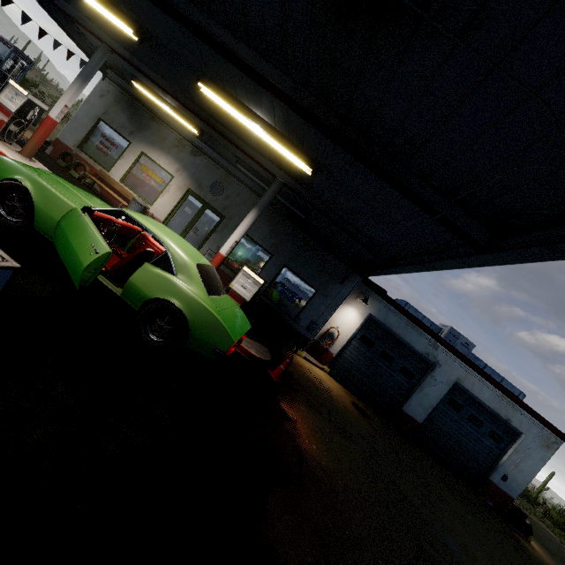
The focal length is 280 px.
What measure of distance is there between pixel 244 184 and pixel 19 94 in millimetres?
6773

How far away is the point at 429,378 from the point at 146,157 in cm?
1509

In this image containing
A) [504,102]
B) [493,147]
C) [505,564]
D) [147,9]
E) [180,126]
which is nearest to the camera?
[504,102]

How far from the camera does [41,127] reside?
7.93 metres

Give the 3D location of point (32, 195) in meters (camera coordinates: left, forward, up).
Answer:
(3.85, 4.35, 1.34)

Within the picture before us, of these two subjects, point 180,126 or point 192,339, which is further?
point 180,126

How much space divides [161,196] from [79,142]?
4.17m

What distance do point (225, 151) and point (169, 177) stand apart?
313 cm

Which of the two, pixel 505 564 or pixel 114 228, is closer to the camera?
pixel 114 228

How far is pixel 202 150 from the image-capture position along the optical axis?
1130 centimetres

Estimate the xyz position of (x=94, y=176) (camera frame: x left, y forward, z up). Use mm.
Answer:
(7792, 11734, 4419)

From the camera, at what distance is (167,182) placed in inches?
459

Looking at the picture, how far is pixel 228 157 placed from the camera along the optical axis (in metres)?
10.5

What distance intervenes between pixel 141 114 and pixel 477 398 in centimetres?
1847

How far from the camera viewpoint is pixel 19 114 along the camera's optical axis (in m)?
7.71

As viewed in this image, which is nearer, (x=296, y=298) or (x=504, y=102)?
(x=504, y=102)

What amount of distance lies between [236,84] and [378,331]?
34.4ft

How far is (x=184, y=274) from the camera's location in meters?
4.50

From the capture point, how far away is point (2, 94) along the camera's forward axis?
7.63m

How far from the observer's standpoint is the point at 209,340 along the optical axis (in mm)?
4344

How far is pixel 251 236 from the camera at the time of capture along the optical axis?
1146cm

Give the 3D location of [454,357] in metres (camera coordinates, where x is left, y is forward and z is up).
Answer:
(-7.29, 12.00, -3.17)

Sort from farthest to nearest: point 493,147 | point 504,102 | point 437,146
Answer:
point 437,146 > point 493,147 > point 504,102
